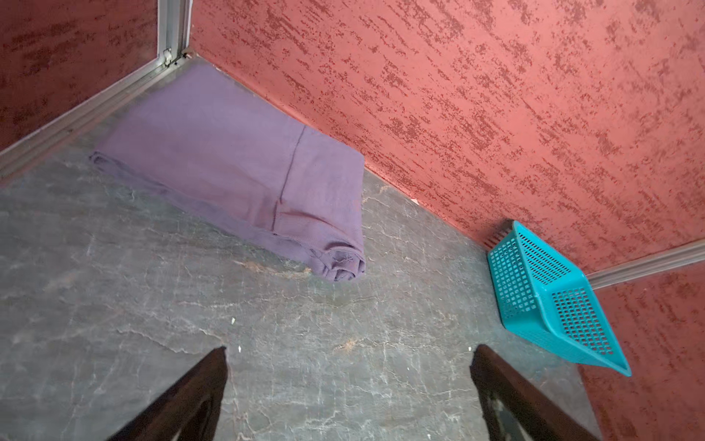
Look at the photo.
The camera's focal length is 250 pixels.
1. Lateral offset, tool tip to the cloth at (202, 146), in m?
Left by 0.197m.
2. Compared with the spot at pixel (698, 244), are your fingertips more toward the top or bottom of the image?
Bottom.
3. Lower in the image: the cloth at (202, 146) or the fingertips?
The fingertips.
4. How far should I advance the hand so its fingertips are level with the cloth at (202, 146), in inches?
10.7in.
